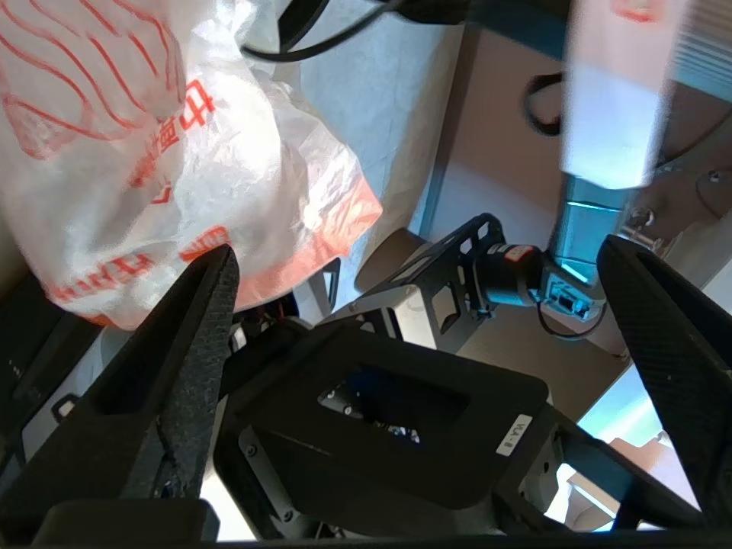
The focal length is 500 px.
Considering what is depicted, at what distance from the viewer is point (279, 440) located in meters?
0.419

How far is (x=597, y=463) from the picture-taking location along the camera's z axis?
0.344 metres

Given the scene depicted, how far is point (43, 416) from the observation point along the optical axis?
18.86 inches

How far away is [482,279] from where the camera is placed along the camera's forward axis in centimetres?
67.6

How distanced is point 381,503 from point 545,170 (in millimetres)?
1274

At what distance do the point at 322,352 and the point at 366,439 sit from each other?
0.451 feet

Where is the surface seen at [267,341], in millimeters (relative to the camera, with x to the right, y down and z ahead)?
(-116, 78, 581)

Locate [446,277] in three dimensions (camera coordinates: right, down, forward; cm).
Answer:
(10.6, 0.4, 65.0)

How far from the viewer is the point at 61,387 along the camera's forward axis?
474 millimetres

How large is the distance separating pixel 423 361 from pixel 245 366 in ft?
0.689

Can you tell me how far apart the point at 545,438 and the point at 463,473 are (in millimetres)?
65

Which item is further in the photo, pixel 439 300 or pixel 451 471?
pixel 439 300

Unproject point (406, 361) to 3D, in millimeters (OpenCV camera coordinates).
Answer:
(37, 80, 453)

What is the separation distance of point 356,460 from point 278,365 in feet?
0.540

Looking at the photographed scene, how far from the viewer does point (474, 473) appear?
1.086 ft

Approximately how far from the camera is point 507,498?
0.311m

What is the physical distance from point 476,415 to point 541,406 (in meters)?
0.049

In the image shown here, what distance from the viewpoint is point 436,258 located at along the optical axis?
0.636 metres

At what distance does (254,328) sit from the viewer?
62.1 cm
